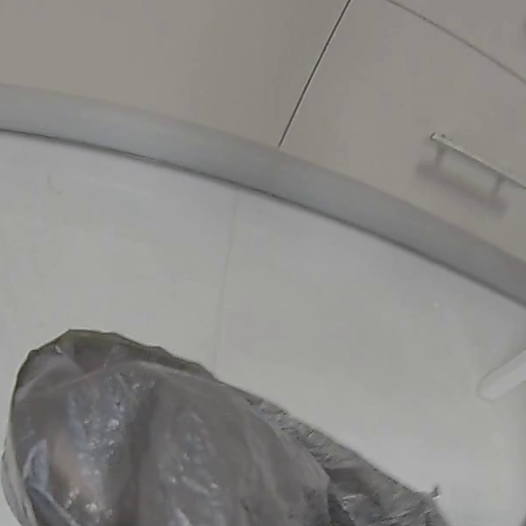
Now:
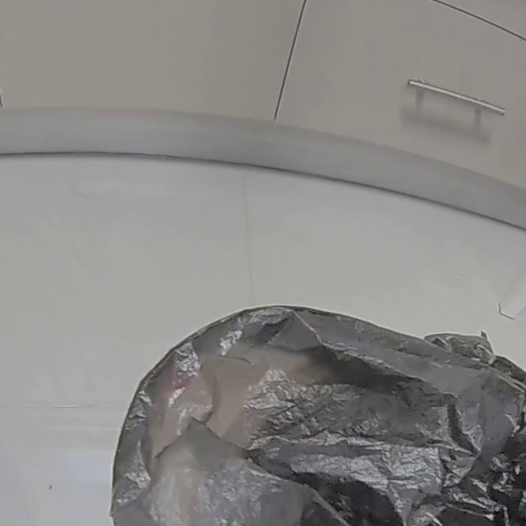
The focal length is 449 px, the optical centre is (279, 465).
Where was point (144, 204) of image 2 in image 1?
[121, 214]
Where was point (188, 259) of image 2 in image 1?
[155, 287]
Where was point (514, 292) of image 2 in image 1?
[498, 374]
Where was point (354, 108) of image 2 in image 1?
[368, 150]
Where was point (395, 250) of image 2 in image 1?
[381, 308]
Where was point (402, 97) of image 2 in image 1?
[422, 148]
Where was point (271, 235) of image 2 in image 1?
[251, 272]
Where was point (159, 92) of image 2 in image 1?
[158, 94]
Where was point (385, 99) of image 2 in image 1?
[402, 146]
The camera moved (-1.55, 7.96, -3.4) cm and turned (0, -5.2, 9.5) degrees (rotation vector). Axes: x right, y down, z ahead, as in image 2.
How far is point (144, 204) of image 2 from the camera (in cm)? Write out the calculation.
Same point in image 1: (121, 214)
Lens distortion: too large to triangulate
Depth by eye: about 56.4 cm
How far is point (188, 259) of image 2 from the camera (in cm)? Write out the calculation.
Same point in image 1: (155, 287)
Lens distortion: too large to triangulate
Depth by eye: about 53.9 cm
